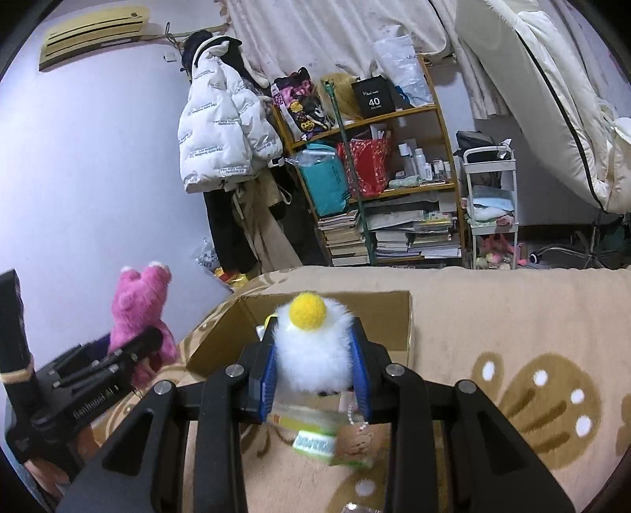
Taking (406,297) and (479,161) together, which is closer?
(406,297)

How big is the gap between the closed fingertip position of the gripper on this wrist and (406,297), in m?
0.157

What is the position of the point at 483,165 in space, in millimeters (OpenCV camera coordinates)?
(553, -316, 603)

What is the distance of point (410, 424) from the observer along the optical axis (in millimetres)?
52

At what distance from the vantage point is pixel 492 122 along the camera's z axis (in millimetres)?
752

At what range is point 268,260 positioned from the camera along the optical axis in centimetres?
128.7

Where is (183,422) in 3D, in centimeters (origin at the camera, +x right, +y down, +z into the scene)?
(-4.6, 5.6, 6.3)

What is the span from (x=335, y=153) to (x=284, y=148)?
0.807ft

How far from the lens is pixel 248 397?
69 mm

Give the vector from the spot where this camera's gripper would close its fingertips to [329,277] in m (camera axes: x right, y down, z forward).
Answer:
(0.036, -0.003, 0.425)

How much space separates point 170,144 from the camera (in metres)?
1.087

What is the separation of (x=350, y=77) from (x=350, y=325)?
1.113m

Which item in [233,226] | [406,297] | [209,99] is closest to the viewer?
[406,297]

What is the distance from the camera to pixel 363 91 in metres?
0.792

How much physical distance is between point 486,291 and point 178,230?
1.333 m

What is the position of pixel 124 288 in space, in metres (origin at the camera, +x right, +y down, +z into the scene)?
(-0.164, 0.023, 0.162)

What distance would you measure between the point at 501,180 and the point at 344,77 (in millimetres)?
821

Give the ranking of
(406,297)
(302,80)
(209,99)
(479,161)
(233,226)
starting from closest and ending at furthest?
(406,297)
(479,161)
(209,99)
(302,80)
(233,226)

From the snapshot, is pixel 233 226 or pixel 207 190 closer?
pixel 207 190

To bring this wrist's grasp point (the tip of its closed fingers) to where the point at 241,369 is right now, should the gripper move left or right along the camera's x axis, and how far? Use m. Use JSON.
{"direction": "left", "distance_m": 0.027}

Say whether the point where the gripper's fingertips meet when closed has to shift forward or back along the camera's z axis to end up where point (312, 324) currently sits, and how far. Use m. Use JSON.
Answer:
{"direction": "back", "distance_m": 0.026}

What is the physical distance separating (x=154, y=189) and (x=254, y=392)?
1.346 metres

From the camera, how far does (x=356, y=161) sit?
944 millimetres

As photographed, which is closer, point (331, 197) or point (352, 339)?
point (352, 339)

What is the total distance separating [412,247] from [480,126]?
0.699 meters

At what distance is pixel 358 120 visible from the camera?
2.953ft

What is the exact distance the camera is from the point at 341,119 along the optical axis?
871 millimetres
